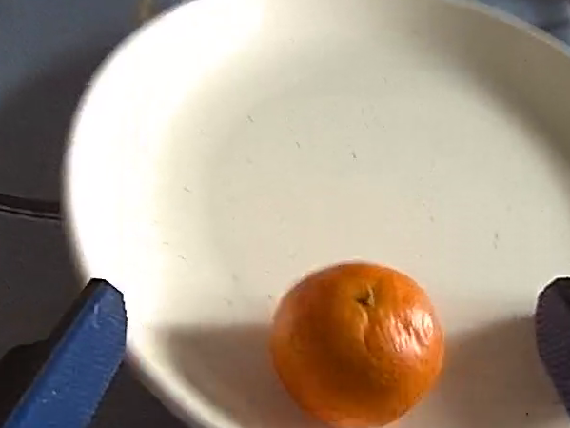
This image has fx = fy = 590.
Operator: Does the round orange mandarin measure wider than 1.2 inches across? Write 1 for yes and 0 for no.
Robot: 1
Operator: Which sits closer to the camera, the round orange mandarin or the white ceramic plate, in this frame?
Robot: the round orange mandarin
